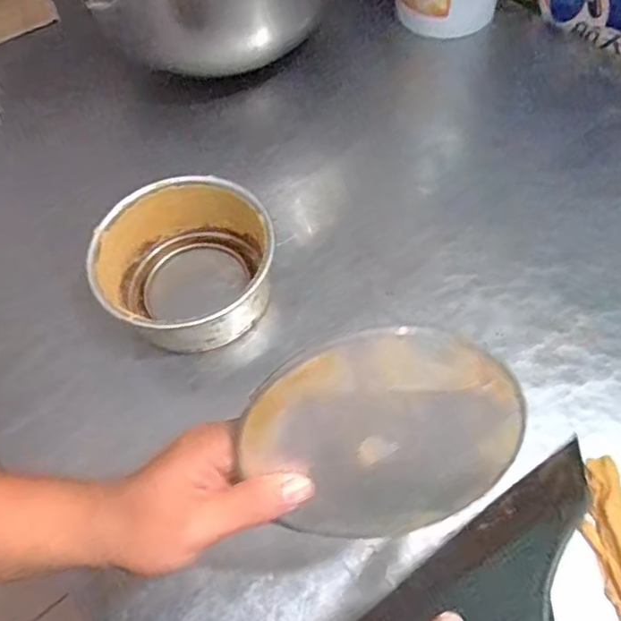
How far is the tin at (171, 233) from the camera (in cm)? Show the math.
Endpoints: (85, 261), (272, 261)
True size ≈ 17.4 cm
Size in the image = 272 − 85 = 187 px
Focal length ≈ 610 px
Distance = focal length × true size / size in the image = 610 × 17.4 / 187 = 56.8 cm
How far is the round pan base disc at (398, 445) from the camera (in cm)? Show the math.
Endpoints: (236, 433), (524, 431)
True size ≈ 13.6 cm
Size in the image = √((524 − 236)² + (433 − 431)²) = 288 px
Distance = focal length × true size / size in the image = 610 × 13.6 / 288 = 28.8 cm
